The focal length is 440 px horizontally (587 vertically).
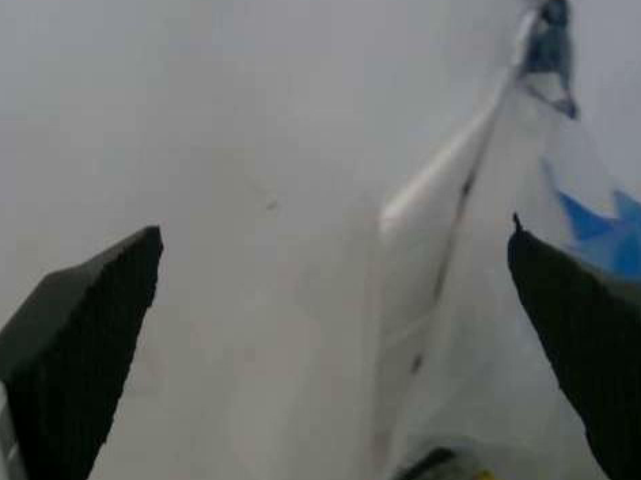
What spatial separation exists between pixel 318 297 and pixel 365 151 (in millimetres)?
129

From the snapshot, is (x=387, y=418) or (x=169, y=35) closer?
(x=169, y=35)

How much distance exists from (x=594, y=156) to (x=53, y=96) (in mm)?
571

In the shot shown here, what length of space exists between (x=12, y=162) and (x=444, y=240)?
41.9cm

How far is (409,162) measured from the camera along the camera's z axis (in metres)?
0.466

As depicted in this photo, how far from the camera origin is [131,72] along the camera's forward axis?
0.378m

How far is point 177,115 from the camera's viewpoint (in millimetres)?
399

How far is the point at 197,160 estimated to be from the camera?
41.7 cm

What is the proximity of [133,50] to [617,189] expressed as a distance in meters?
0.552

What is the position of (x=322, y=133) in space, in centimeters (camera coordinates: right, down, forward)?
(0.1, -7.9, 43.8)

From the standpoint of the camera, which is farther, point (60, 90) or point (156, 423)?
point (156, 423)

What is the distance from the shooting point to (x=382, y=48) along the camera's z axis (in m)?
0.424

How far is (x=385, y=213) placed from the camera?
1.518 feet

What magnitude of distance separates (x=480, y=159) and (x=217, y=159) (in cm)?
26.4

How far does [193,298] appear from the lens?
1.503 feet

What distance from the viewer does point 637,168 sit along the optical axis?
0.546m

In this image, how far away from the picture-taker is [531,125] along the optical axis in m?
0.486

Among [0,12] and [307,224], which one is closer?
[0,12]

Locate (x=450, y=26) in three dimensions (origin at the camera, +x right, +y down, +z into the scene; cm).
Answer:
(12.4, -15.4, 43.2)

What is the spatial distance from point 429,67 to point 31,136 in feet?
1.220

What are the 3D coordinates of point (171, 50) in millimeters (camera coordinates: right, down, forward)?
(-131, -125, 381)
